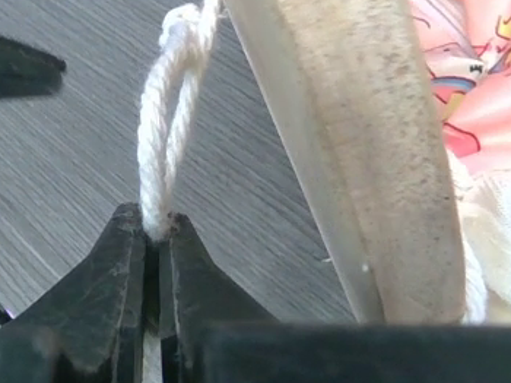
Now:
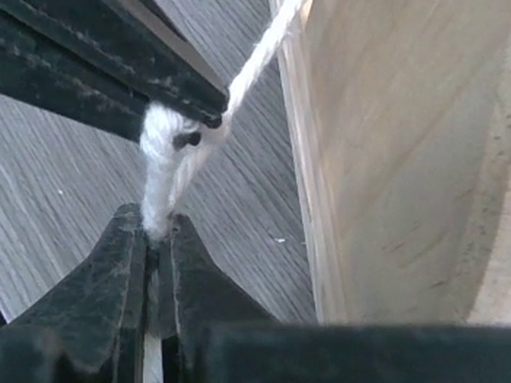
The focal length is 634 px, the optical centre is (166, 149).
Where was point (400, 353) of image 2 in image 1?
on the gripper
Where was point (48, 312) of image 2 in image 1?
on the gripper
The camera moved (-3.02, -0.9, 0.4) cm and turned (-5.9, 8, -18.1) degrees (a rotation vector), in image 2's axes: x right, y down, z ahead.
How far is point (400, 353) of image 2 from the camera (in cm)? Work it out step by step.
In image 1: it moves with the camera, so can't triangulate
Depth by eye ≈ 3.4 cm
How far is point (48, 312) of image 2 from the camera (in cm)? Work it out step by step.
In image 1: it moves with the camera, so can't triangulate
Depth by eye ≈ 8.8 cm
